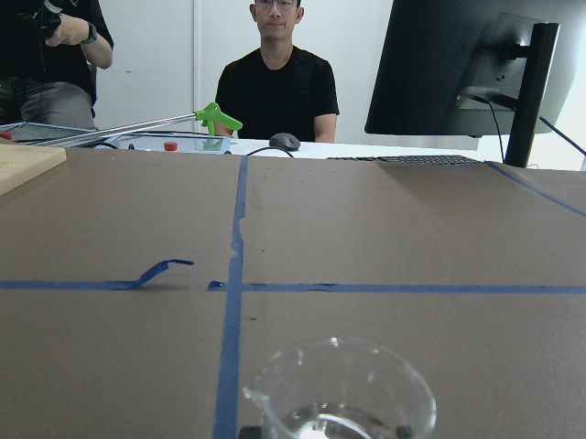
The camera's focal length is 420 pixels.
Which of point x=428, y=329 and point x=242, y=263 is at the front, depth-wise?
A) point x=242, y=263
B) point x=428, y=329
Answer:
B
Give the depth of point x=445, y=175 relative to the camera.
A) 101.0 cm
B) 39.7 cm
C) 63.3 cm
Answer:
C
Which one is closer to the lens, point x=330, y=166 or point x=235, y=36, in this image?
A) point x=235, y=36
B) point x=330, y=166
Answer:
B
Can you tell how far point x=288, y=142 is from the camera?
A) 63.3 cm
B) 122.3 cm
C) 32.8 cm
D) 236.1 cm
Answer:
B
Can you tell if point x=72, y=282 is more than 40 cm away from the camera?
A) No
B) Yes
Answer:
A
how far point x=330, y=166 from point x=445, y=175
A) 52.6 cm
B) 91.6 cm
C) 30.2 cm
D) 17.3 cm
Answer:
D
